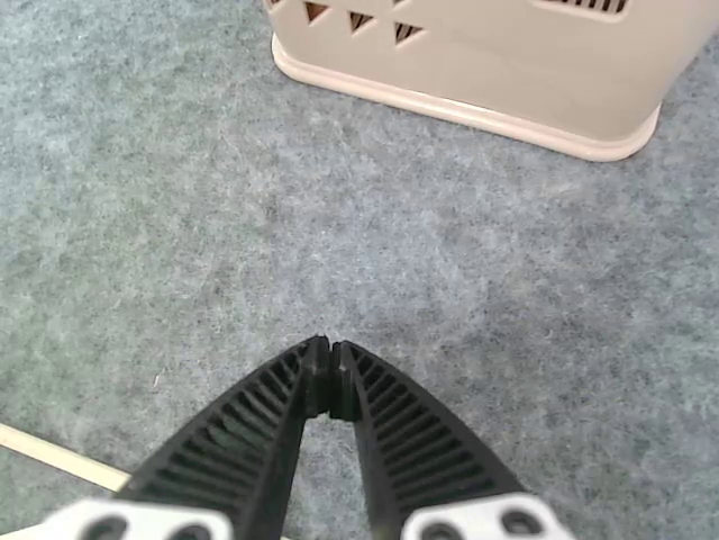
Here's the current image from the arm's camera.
[request] distance from the surface at <358, 64> to the surface at <429, 196>?
[reply] Approximately 5.4 centimetres.
[request] I want to know how far the surface at <551, 137> is from the camera.
[reply] Approximately 17.6 centimetres.
[request] Quick one: depth of the surface at <75, 389>?
[reply] Approximately 16.6 centimetres.
[request] So how far away from us is the surface at <164, 323> in this picture?
[reply] Approximately 17.1 centimetres.
[request] I'd like to know the distance between the surface at <164, 323> and the surface at <622, 312>.
[reply] Approximately 14.8 centimetres.
[request] In this image, which is closer: the surface at <358, 64> or the surface at <622, 312>?
[reply] The surface at <622, 312>.
[request] Let me know the depth of the surface at <429, 196>.
[reply] Approximately 17.8 centimetres.
[request] Give me the depth of the surface at <175, 231>.
[reply] Approximately 18.2 centimetres.
